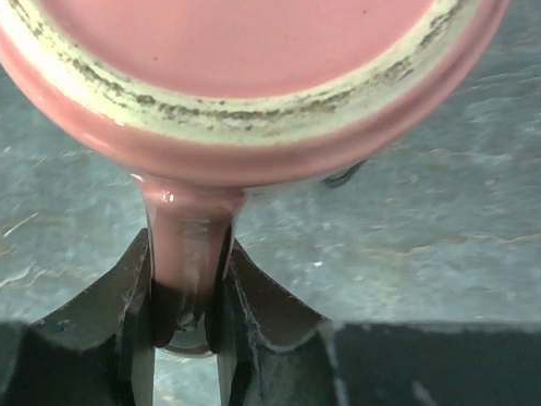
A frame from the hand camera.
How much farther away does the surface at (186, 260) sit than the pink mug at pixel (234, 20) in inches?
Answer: Close to 1.3 inches.
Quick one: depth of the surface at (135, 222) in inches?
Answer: 12.5 inches from the camera.
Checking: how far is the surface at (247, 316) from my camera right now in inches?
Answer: Its depth is about 3.2 inches.
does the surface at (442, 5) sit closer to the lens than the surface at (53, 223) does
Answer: yep
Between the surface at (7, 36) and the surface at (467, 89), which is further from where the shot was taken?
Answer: The surface at (467, 89).
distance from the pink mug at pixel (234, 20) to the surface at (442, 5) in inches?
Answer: Looks like 1.1 inches.
